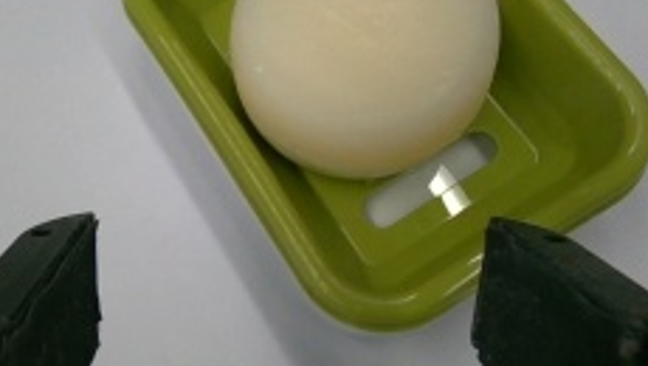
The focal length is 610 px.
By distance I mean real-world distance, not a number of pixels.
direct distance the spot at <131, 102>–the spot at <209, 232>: 0.050 metres.
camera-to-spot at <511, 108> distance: 0.186 metres.
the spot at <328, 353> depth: 0.168 metres.
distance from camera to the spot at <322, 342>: 0.169 metres.
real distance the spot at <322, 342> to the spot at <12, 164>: 0.111 metres.
